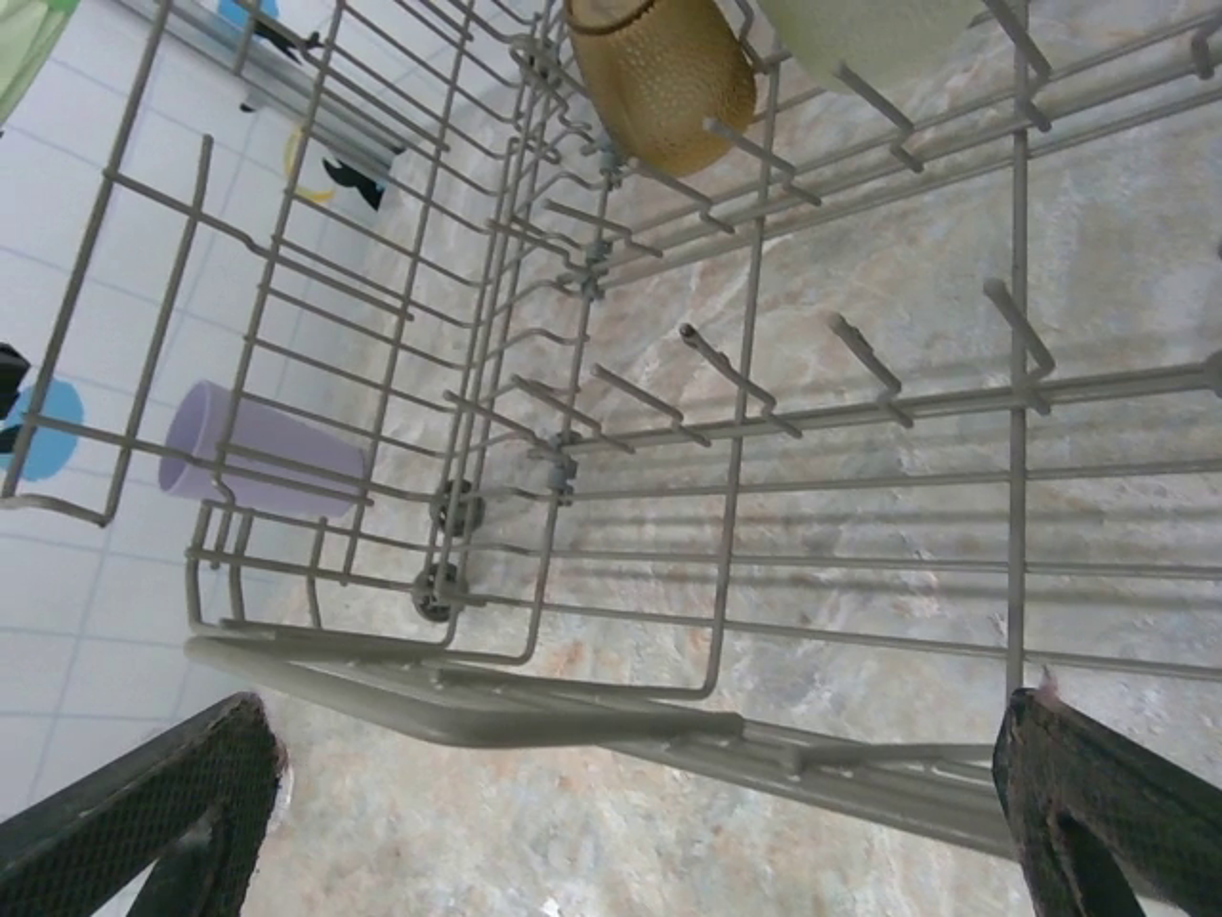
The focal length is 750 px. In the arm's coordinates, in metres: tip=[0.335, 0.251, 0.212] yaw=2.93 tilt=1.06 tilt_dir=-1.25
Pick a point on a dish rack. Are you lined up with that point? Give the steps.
Dish rack: at (829, 772)
Going straight down, the gripper lands at: (835, 744)
Offset right in the image ≈ -0.001 m
Offset up in the image ≈ -0.005 m
Image right, in the arm's axes = (cos(yaw), sin(yaw)) = (cos(2.93), sin(2.93)) = (-0.978, 0.210)
Image up, in the arm's axes = (-sin(yaw), cos(yaw)) = (-0.210, -0.978)
Move = offset right × image right + offset up × image up = -0.001 × (-0.978, 0.210) + (-0.005) × (-0.210, -0.978) = (0.002, 0.005) m
Target = tip + move = (0.335, 0.251) + (0.002, 0.005) = (0.337, 0.256) m
Length of the move = √(0.002² + 0.005²) = 0.005 m
Lined up (within 0.02 m)? 0.005 < 0.02, so yes
